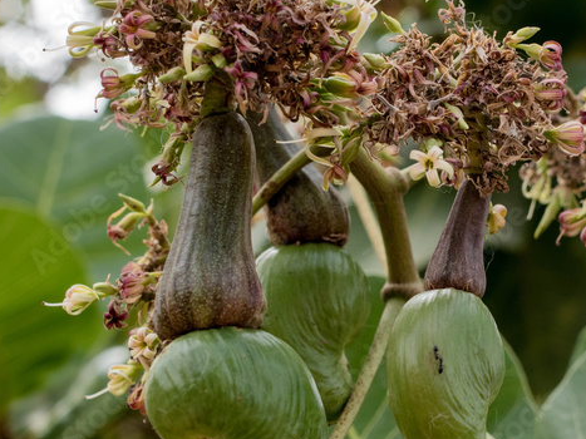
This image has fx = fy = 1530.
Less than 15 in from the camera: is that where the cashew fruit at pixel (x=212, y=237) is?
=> yes
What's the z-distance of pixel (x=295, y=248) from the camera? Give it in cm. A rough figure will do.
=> 26 cm
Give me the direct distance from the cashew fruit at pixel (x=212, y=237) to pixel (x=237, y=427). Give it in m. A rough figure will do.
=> 0.03 m
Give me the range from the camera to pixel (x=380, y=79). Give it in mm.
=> 247 mm
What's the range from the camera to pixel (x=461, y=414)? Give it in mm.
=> 246 mm
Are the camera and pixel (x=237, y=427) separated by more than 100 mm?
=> yes
